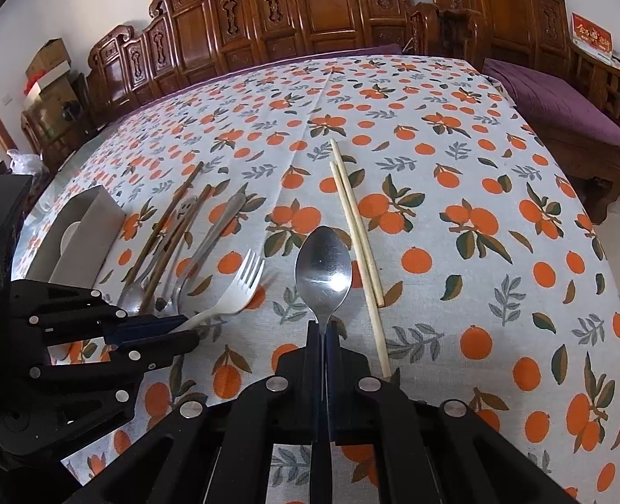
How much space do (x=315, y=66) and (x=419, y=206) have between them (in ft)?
1.56

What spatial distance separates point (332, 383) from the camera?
3.19 inches

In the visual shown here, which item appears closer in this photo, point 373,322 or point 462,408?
point 462,408

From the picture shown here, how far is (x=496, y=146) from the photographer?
0.23 meters

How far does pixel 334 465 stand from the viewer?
11.0 centimetres

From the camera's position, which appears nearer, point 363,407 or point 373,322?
point 363,407

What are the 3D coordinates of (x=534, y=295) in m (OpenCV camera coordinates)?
(0.151, 0.028, 0.136)

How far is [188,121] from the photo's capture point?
443 millimetres

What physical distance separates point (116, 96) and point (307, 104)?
1.85m

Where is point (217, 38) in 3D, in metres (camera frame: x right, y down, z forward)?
(-0.473, -1.074, 1.002)

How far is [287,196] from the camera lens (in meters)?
0.24

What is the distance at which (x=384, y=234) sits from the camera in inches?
7.56

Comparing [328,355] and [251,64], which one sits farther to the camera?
[251,64]

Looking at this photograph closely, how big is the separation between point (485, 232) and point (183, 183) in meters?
0.32

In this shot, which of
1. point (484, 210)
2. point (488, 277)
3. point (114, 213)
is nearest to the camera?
point (488, 277)

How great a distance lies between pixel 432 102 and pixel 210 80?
3.974ft

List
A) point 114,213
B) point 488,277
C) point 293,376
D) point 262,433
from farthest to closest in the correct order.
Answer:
point 114,213
point 488,277
point 293,376
point 262,433

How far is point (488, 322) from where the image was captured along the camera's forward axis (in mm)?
136

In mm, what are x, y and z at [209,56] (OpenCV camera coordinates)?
(-526, -1008, 1077)

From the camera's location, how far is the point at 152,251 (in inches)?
9.41

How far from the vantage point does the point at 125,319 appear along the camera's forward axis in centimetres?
13.9

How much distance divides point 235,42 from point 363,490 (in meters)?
1.52

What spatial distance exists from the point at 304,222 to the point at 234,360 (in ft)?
0.38
